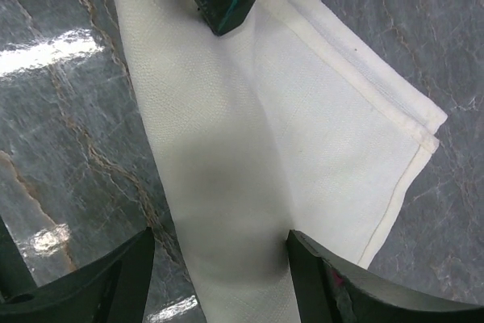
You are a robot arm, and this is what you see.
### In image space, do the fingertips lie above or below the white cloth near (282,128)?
The fingertips appear below the white cloth near (282,128) in the picture.

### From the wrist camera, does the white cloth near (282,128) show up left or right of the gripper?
I'm going with right.

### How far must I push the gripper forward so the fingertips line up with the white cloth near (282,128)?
Something like 0.055 m.

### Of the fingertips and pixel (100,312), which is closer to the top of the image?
The fingertips are nearer the top of the image than pixel (100,312).

